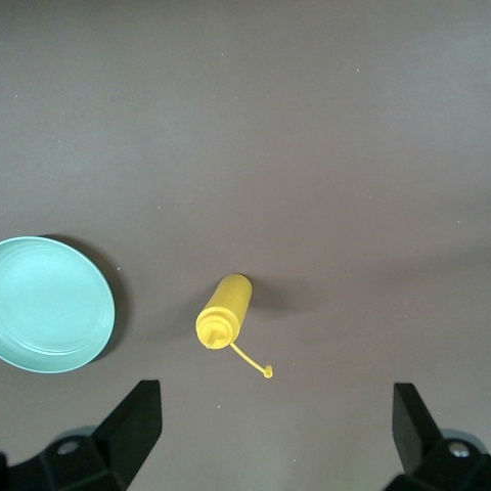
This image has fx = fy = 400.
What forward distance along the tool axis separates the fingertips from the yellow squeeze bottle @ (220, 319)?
9.9 inches
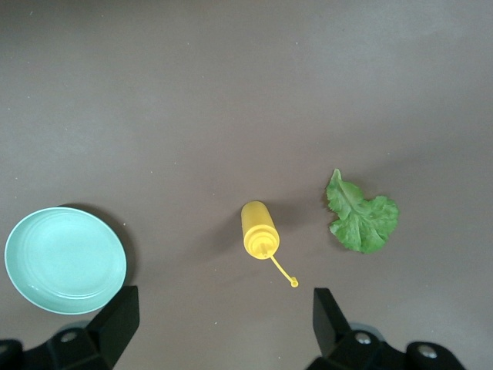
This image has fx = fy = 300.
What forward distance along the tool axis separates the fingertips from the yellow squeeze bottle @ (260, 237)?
8.6 inches
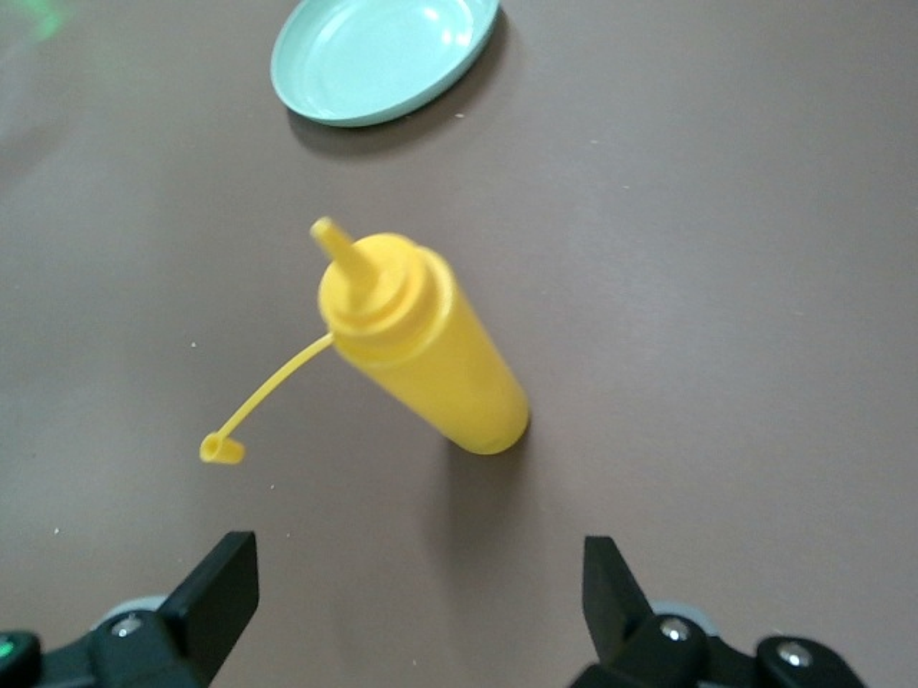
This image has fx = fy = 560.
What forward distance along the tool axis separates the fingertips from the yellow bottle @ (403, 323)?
0.7 inches
